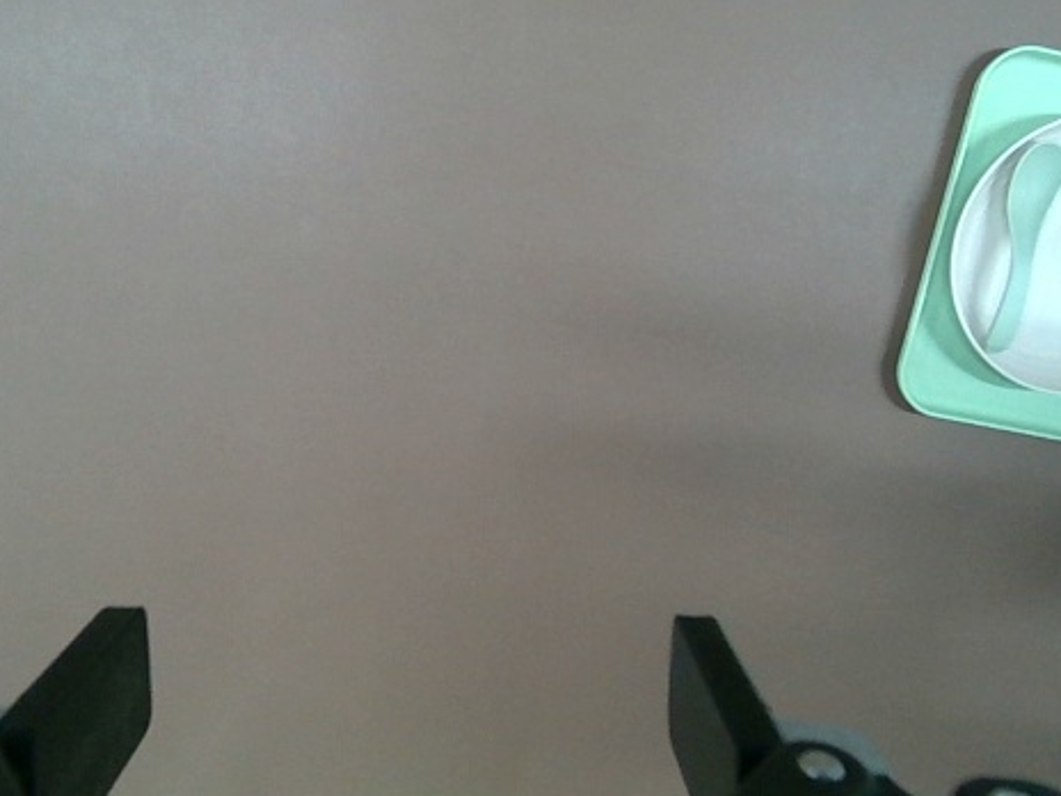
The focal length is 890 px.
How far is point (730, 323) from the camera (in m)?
0.64
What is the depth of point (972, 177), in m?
0.63
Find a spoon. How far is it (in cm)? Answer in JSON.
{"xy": [1036, 181], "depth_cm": 62.5}
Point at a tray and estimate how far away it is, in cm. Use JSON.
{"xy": [1032, 85], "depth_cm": 62.0}
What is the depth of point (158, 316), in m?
0.62
